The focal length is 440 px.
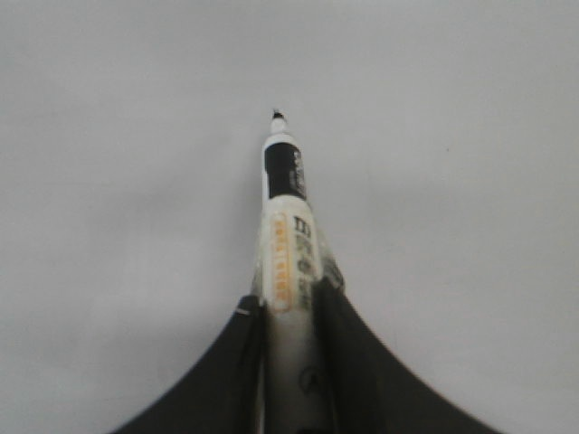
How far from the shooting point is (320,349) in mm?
104

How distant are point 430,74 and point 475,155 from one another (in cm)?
4.4

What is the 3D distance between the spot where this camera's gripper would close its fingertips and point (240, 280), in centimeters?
12.5

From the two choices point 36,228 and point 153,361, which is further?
point 153,361

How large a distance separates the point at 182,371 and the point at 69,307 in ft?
0.240

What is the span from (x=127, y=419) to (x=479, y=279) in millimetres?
224

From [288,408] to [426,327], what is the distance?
0.561 feet

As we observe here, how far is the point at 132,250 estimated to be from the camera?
23.3cm

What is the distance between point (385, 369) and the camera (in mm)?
77

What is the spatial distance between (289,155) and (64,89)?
0.124 metres

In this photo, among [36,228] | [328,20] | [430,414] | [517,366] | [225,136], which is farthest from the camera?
[517,366]

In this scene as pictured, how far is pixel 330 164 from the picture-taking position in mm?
212

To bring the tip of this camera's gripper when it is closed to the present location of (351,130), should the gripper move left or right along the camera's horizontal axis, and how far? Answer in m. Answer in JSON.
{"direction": "right", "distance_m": 0.027}

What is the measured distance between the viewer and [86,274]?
0.787 feet

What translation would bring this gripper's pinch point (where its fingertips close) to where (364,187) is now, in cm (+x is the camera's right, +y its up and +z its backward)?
(3.5, 4.1, -9.9)

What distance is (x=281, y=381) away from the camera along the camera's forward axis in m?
0.097

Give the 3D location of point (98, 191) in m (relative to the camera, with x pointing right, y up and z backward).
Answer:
(-0.093, 0.008, -0.221)

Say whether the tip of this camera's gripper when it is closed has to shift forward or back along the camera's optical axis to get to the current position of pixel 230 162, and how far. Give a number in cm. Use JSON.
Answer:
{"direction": "forward", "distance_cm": 9.7}

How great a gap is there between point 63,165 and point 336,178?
0.132m

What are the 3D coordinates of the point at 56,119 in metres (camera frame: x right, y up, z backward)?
(-0.106, 0.040, -0.208)

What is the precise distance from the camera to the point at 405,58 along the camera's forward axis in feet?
0.630

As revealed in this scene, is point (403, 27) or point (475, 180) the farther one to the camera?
point (475, 180)

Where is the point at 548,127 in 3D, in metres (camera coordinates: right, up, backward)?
(0.117, 0.036, -0.201)

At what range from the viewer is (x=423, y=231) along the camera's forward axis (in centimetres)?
22.3

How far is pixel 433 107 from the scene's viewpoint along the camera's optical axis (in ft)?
0.655

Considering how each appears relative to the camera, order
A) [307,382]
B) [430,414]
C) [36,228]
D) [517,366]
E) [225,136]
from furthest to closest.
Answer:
1. [517,366]
2. [36,228]
3. [225,136]
4. [307,382]
5. [430,414]

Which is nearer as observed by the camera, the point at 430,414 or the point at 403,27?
the point at 430,414
